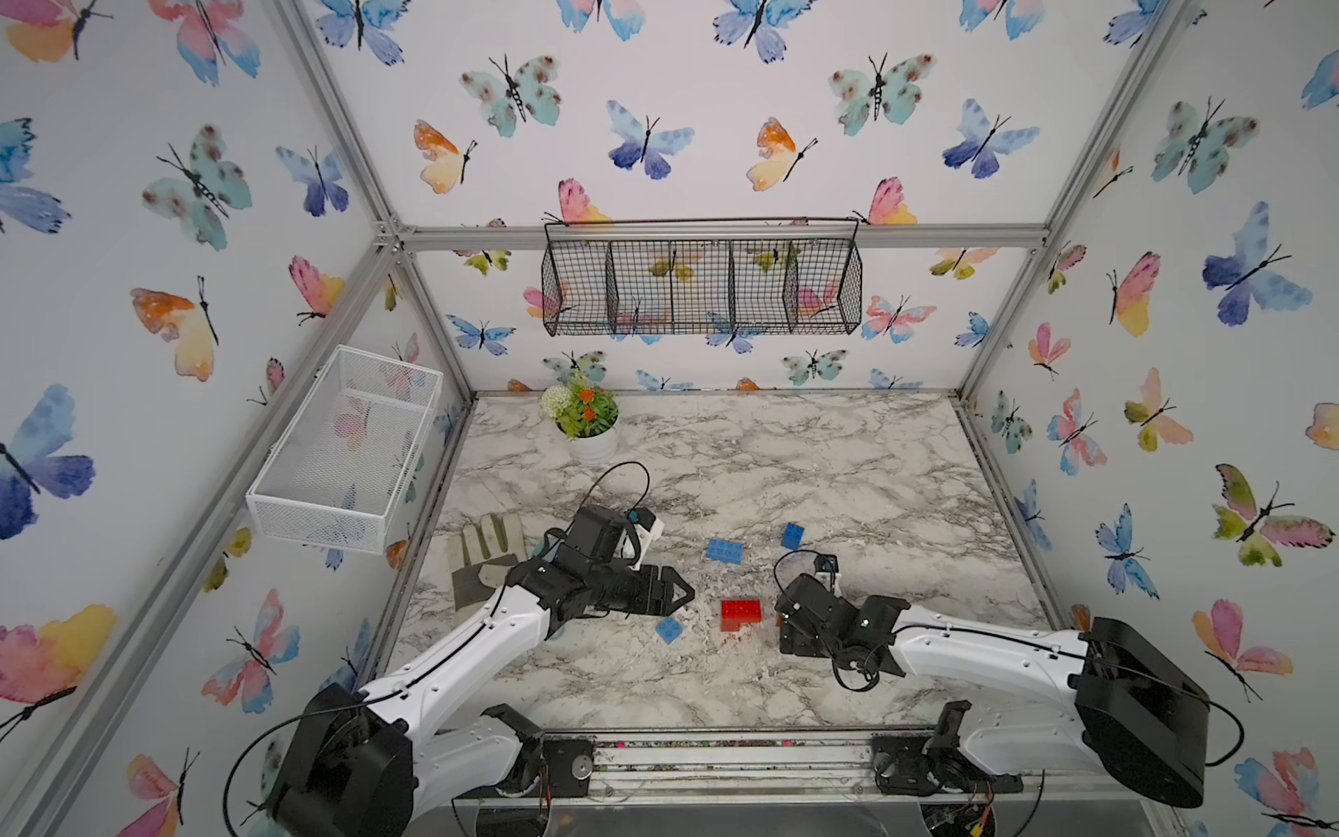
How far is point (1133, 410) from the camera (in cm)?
79.7
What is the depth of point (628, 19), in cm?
73.0
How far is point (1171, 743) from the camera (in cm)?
41.9
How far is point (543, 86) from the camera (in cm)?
79.2
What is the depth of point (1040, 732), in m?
0.54
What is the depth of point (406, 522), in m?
1.04
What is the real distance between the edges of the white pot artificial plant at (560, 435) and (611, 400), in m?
0.12
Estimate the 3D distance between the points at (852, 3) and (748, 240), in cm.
34.7
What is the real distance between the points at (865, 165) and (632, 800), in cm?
103.9
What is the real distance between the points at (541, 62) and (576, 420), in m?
0.56
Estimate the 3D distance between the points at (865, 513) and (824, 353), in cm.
37.7
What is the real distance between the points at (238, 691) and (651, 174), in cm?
94.3
